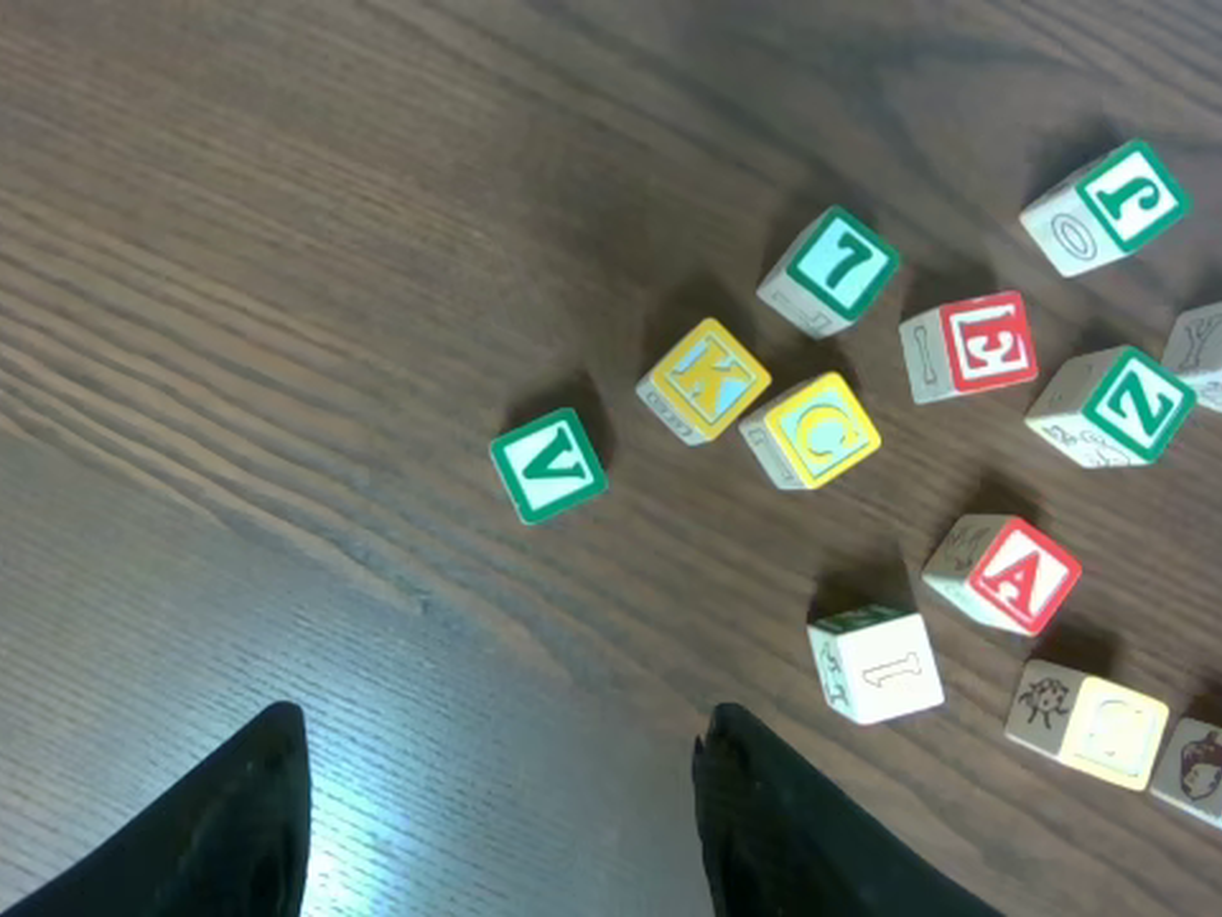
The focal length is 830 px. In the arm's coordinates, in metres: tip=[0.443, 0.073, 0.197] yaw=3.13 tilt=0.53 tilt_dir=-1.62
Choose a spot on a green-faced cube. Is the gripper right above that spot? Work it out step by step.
Green-faced cube: pixel (546, 457)
Spot straight below the gripper: (479, 597)
Error right in the image ≈ 0.020 m
Error up in the image ≈ 0.048 m
Image right, in the arm's axes = (cos(yaw), sin(yaw)) = (cos(3.13), sin(3.13)) = (-1.000, 0.012)
Image up, in the arm's axes = (-sin(yaw), cos(yaw)) = (-0.012, -1.000)
Move = error right × image right + error up × image up = 0.020 × (-1.000, 0.012) + 0.048 × (-0.012, -1.000) = (-0.021, -0.048) m
Target = tip + move = (0.443, 0.073) + (-0.021, -0.048) = (0.422, 0.025) m
Length of the move = √((-0.021)² + (-0.048)²) = 0.052 m
Lined up (within 0.02 m)? 0.052 ≥ 0.02, so no
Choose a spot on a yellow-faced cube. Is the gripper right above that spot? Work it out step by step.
Yellow-faced cube: pixel (703, 383)
Spot straight below the gripper: (479, 597)
Error right in the image ≈ 0.072 m
Error up in the image ≈ 0.073 m
Image right, in the arm's axes = (cos(yaw), sin(yaw)) = (cos(3.13), sin(3.13)) = (-1.000, 0.012)
Image up, in the arm's axes = (-sin(yaw), cos(yaw)) = (-0.012, -1.000)
Move = error right × image right + error up × image up = 0.072 × (-1.000, 0.012) + 0.073 × (-0.012, -1.000) = (-0.073, -0.072) m
Target = tip + move = (0.443, 0.073) + (-0.073, -0.072) = (0.370, 0.001) m
Length of the move = √((-0.073)² + (-0.072)²) = 0.103 m
Lined up (within 0.02 m)? 0.103 ≥ 0.02, so no
